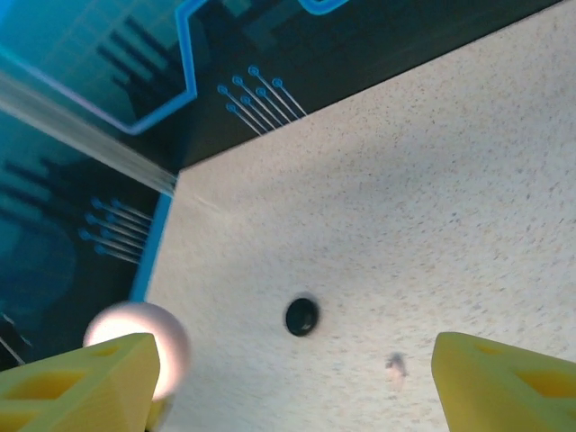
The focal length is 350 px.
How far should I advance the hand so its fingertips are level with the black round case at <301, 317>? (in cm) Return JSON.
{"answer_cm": 27.7}
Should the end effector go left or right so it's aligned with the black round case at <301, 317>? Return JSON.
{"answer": "right"}
